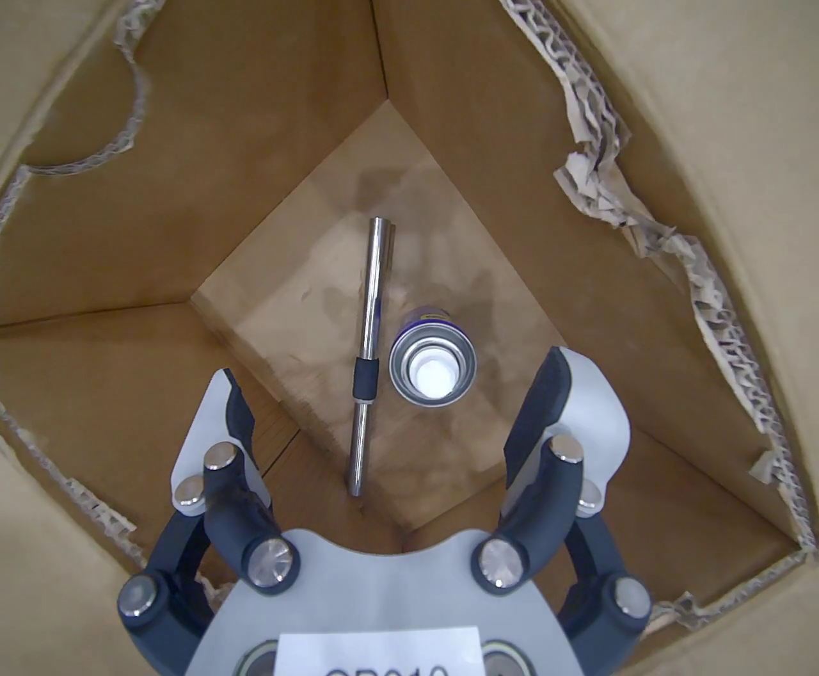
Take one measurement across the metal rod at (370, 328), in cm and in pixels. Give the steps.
Actual size ~ 22.7 cm
Opposite edges: (354, 496), (382, 218)
Apparent size = sqrt((382 - 354)**2 + (496 - 218)**2) = 279 px
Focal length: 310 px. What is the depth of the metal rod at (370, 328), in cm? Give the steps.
Depth = focal length * actual size / apparent size = 310 * 22.7 / 279 = 25.2 cm
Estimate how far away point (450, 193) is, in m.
0.223
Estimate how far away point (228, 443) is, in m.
0.087
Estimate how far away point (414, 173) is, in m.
0.221
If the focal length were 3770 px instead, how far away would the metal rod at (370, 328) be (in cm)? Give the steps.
Depth = focal length * actual size / apparent size = 3770 * 22.7 / 279 = 306.7 cm
